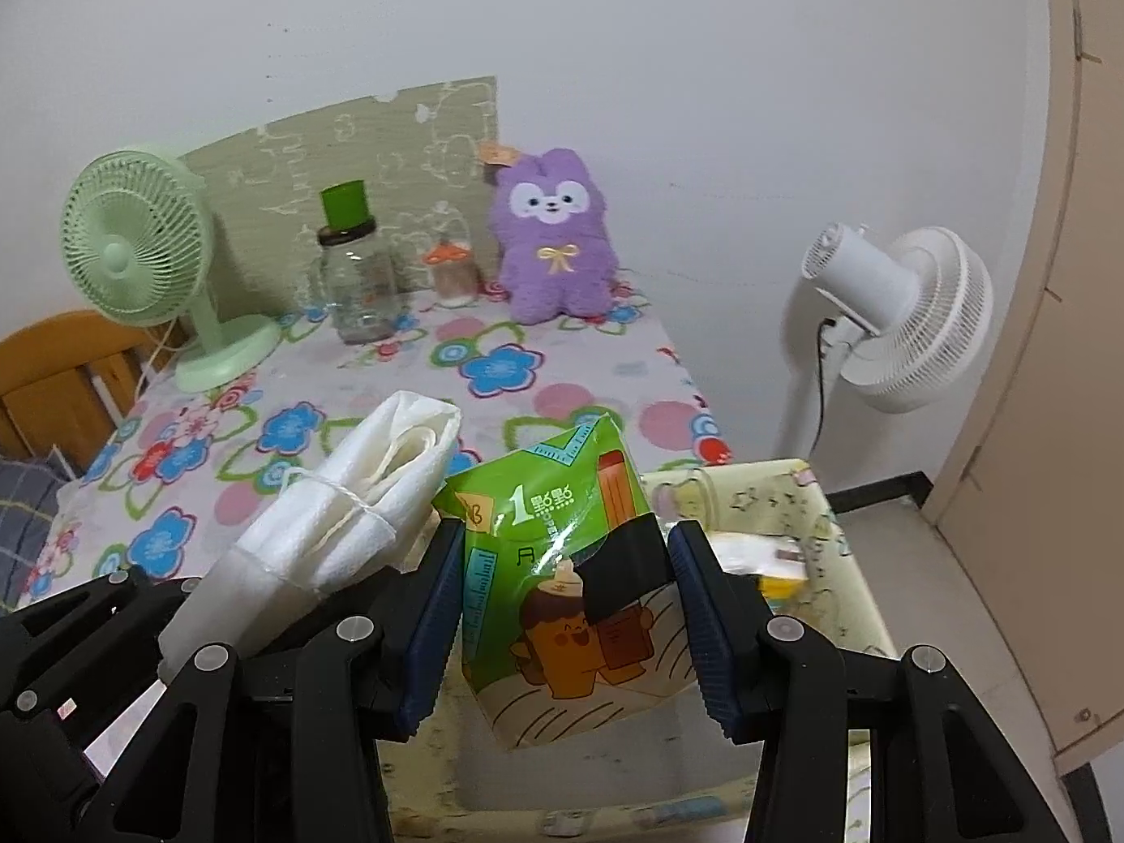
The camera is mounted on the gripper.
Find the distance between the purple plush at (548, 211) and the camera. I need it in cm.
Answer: It's roughly 53.8 cm from the lens.
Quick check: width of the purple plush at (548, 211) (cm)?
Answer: About 12.3 cm across.
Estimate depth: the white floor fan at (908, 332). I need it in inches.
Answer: 21.3 in, roughly.
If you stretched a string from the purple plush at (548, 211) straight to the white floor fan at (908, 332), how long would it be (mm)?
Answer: It's about 485 mm.
